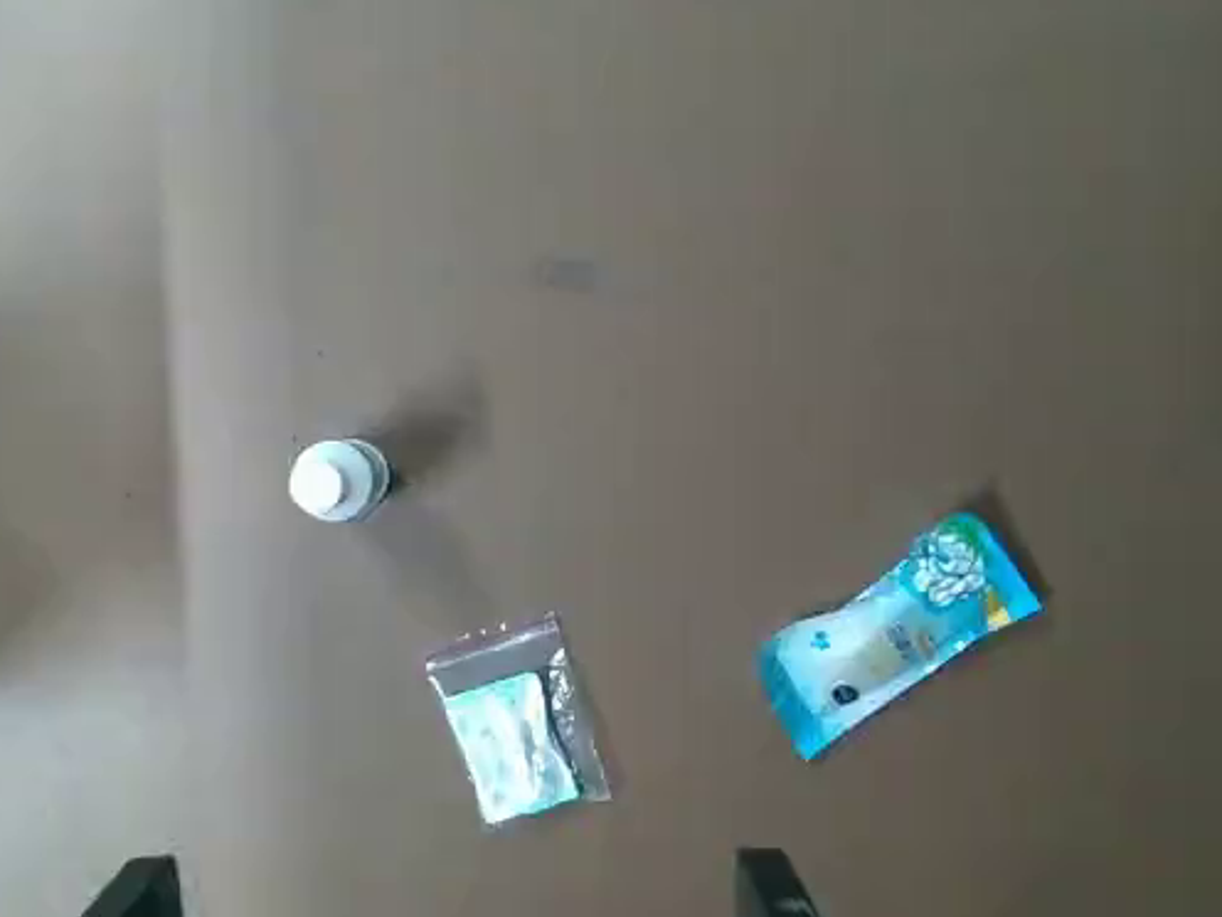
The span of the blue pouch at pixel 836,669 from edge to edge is 66 millimetres.
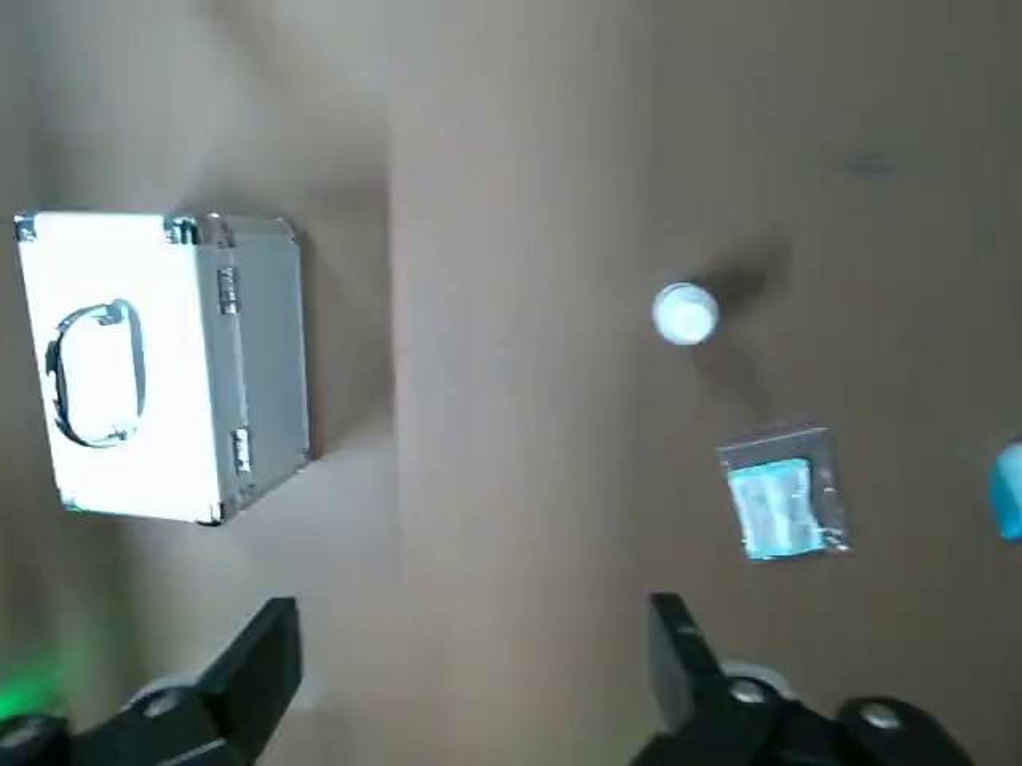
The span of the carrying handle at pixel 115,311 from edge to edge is 75 millimetres.
